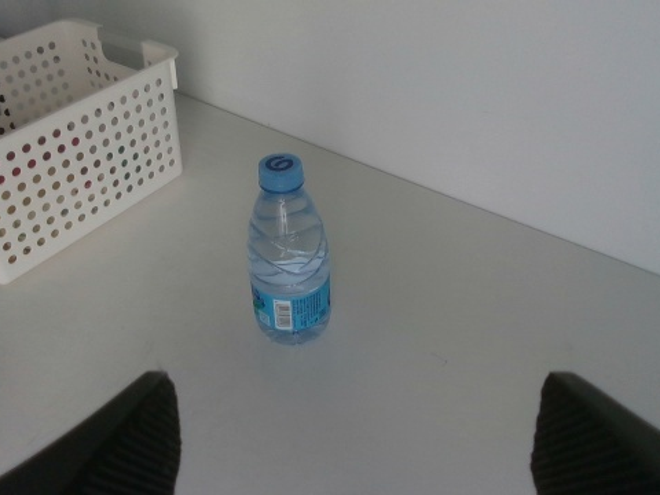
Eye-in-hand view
far object the white perforated dustbin at column 37, row 145 vs the bottle at column 289, row 253 - the white perforated dustbin
depth of the spot at pixel column 151, row 330 - 21.1 inches
the spot at pixel column 612, row 321 range from camera - 21.8 inches
camera proximity the spot at pixel column 18, row 179 vs the spot at pixel column 399, row 73 - the spot at pixel column 18, row 179
